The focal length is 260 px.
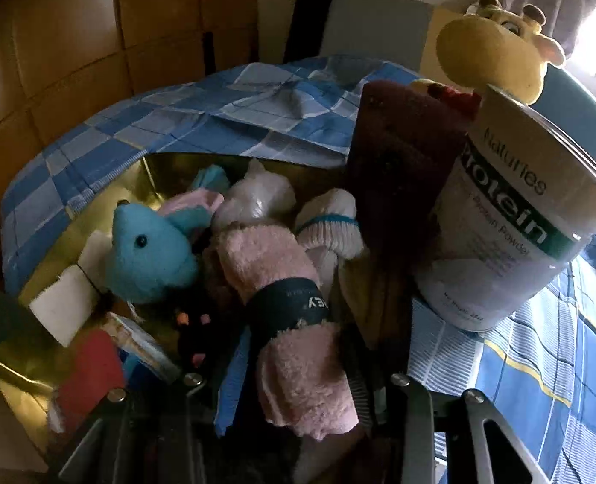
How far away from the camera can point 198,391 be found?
0.070 m

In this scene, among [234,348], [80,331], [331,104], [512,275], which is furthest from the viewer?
[331,104]

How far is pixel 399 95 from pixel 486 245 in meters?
0.152

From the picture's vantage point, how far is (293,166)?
225 millimetres

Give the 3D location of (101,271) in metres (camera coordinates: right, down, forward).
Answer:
(-0.167, 0.022, 0.177)

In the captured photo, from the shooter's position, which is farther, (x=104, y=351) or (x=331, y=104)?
(x=331, y=104)

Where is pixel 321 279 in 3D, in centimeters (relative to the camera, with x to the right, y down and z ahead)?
(1.5, 2.4, 16.5)

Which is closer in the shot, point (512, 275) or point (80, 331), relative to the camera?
point (512, 275)

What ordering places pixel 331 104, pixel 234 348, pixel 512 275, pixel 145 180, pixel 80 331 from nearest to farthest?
pixel 234 348
pixel 512 275
pixel 80 331
pixel 145 180
pixel 331 104

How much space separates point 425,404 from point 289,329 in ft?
0.215

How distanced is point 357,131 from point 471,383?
0.808 ft

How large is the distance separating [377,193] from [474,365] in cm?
18.0

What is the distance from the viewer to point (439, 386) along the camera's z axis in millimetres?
145

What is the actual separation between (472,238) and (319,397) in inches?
5.28

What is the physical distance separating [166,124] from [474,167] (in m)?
0.488

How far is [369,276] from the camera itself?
0.599 ft

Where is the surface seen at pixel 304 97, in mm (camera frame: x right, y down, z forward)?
(13, -284, 457)

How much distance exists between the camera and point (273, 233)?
0.152m

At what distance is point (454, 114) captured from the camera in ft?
0.599

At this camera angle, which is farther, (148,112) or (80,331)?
(148,112)

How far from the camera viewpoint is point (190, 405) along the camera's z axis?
2.48 inches

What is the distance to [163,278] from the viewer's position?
0.152m

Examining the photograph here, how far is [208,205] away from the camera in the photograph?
0.197 m
